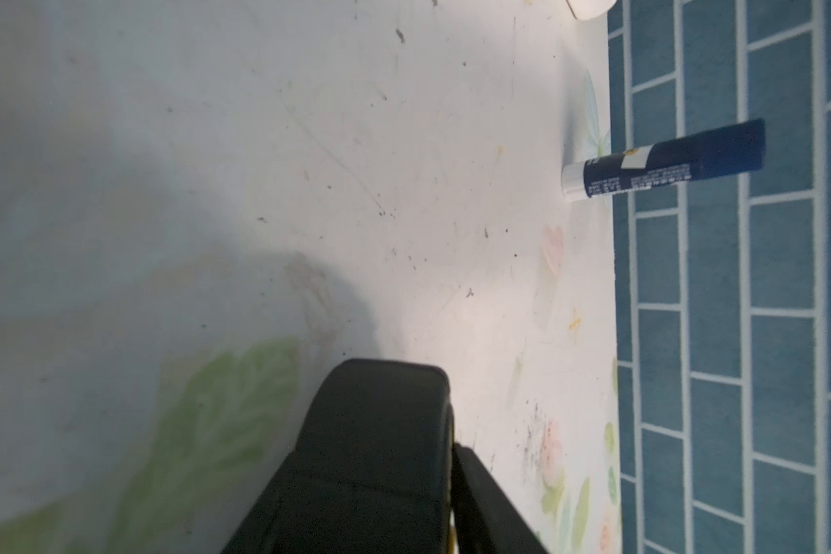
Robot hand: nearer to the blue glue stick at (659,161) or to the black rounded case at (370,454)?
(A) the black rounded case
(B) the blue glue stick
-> A
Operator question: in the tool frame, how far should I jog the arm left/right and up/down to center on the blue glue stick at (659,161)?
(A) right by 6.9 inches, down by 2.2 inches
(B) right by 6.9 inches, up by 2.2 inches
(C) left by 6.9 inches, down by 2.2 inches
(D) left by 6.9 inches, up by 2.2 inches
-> B
